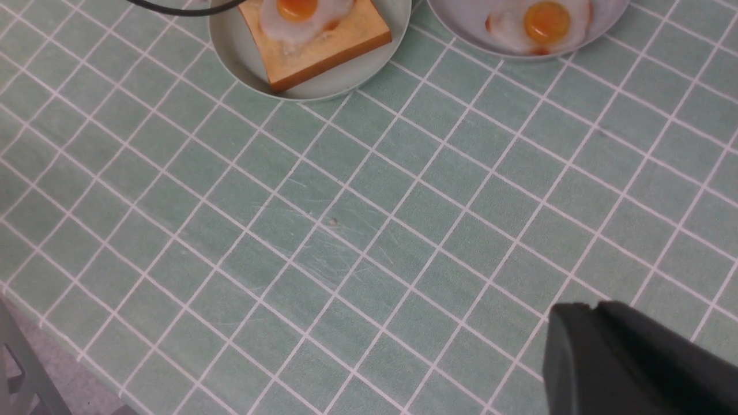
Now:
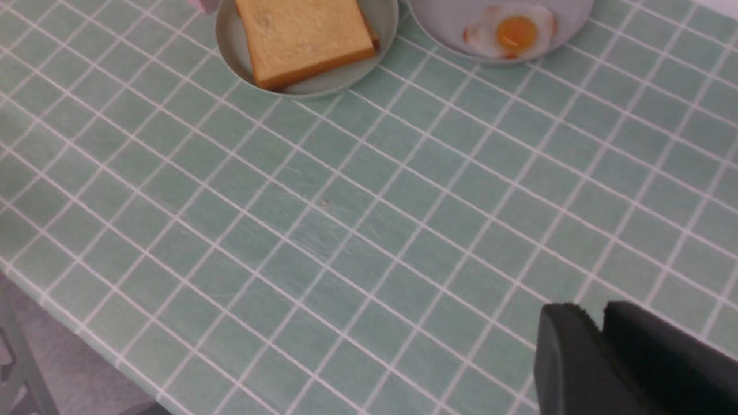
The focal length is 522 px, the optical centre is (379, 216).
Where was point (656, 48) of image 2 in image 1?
[708, 39]
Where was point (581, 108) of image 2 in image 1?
[620, 111]
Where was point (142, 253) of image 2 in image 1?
[140, 275]
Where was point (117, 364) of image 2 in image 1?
[120, 394]
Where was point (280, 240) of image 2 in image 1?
[285, 263]
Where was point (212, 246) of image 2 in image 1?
[213, 269]
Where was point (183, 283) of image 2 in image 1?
[184, 309]
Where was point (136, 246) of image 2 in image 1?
[134, 267]
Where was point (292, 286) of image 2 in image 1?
[299, 316]
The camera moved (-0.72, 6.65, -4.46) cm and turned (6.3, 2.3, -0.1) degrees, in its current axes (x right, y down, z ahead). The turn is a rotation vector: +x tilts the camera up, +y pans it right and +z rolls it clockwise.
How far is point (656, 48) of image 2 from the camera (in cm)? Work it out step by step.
In image 1: (708, 39)
Lens distortion: small
Corrected for the turn = (708, 39) rotated by (-6.3, -2.3, 0.1) degrees = (671, 105)
Shift in y = 105 - 48 = 57 px
Pixels from centre = 105 - 216 = -111 px
Depth = (focal length * move down - pixels from centre * move ahead) / shift = (522 * 6.65 - (-111) * (-4.46)) / 57 = (3471.3 - 495.06) / 57 = 2976.24 / 57 = 52.2 cm
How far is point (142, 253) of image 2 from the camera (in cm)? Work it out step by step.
In image 1: (140, 275)
Lens distortion: small
Corrected for the turn = (140, 275) rotated by (-6.3, -2.3, 0.1) degrees = (109, 335)
Shift in y = 335 - 253 = 82 px
Pixels from centre = 335 - 216 = 119 px
Depth = (focal length * move down - pixels from centre * move ahead) / shift = (522 * 6.65 - 119 * (-4.46)) / 82 = (3471.3 - (-530.74)) / 82 = 4002.04 / 82 = 48.8 cm
